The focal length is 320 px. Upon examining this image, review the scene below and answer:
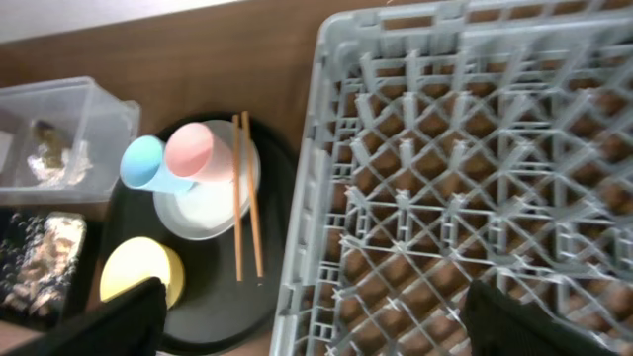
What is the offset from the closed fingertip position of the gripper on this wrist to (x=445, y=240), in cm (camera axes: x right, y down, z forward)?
(15.0, 3.8, 27.0)

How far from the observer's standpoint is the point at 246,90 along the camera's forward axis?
539 millimetres

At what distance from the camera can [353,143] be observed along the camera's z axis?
36.9cm

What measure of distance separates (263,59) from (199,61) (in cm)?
13.6

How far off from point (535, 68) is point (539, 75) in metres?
0.01

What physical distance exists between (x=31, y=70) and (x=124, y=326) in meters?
0.97

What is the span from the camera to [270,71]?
533 millimetres

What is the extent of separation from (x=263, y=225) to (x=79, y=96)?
0.42 m

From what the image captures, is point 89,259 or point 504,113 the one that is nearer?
point 504,113

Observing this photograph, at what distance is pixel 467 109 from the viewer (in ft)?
1.32

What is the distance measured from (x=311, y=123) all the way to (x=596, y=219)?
0.32 meters

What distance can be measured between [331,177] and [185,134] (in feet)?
0.68

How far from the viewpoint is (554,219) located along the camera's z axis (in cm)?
33.8

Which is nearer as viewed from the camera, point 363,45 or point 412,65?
point 412,65

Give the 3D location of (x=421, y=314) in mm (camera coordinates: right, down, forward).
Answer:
(122, 156, 361)

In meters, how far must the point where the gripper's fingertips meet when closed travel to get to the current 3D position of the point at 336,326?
0.32

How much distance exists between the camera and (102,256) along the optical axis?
0.53 m

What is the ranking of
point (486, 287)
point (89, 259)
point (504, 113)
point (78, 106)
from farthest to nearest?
point (78, 106)
point (89, 259)
point (504, 113)
point (486, 287)

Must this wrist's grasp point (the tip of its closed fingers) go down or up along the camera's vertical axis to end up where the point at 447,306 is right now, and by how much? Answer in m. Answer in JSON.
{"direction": "down", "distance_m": 0.107}

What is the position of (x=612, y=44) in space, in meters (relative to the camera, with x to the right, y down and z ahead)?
(0.340, -0.150, 0.362)

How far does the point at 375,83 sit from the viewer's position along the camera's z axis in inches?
17.49

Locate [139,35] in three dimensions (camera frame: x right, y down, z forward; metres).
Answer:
(-0.365, -0.299, 0.669)

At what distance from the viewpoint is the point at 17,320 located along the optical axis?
52.1 cm

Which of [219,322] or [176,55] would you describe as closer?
[219,322]

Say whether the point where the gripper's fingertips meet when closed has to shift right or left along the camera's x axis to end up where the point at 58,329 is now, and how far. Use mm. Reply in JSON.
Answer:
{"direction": "left", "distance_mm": 50}

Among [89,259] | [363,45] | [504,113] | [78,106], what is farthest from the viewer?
[78,106]

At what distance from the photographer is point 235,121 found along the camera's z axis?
489mm
